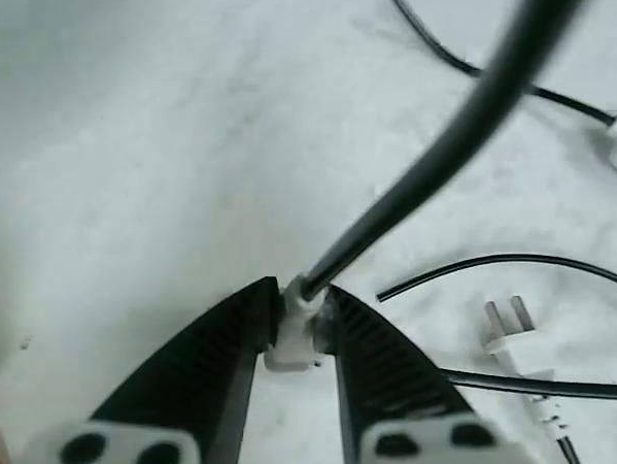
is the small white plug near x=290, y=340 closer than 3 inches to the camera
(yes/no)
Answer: No.
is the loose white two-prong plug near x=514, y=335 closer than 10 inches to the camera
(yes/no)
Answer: Yes.
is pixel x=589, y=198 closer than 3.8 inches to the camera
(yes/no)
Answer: No.
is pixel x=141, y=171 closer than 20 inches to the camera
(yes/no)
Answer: Yes.
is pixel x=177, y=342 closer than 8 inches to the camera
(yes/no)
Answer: Yes.
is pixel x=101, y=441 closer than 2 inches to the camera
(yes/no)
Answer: No.
